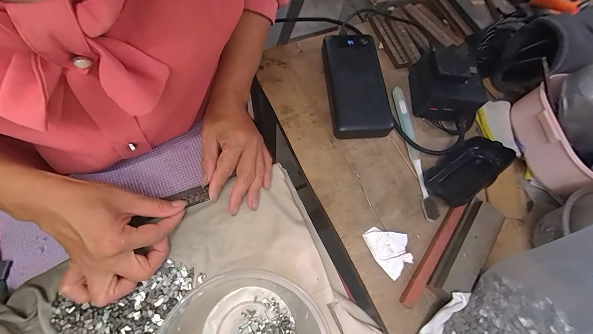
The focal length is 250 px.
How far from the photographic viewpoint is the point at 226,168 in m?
0.289

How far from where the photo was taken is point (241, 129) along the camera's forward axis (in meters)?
0.293

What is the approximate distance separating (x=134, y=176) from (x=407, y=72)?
40.1 cm

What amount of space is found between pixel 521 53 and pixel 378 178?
25.8 cm

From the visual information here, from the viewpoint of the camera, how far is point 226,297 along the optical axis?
10.97 inches

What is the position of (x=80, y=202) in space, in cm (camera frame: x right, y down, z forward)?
(-19.2, 3.1, 22.5)

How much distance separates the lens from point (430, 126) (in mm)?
342

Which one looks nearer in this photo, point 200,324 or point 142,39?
point 142,39

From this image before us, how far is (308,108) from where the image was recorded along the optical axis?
34.1 centimetres

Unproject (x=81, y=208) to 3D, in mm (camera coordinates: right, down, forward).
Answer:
(-190, 37, 223)

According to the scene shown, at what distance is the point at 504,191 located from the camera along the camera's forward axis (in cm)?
31.7

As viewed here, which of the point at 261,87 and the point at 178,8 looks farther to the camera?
the point at 261,87

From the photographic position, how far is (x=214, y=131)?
0.297 m

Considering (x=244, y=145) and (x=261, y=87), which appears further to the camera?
(x=261, y=87)

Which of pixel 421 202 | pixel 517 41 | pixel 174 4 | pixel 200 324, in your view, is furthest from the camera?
pixel 517 41

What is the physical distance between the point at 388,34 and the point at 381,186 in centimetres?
24.4

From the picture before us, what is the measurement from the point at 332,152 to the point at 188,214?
0.191 metres

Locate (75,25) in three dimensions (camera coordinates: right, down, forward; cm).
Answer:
(-13.6, -8.7, 15.6)

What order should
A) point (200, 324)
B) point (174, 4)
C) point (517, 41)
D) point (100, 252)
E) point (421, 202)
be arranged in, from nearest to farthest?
point (174, 4) → point (100, 252) → point (200, 324) → point (421, 202) → point (517, 41)

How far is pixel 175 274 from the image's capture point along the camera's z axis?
0.277 metres

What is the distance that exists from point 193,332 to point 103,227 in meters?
0.142

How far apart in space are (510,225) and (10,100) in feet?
1.610

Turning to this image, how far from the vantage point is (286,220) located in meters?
0.305
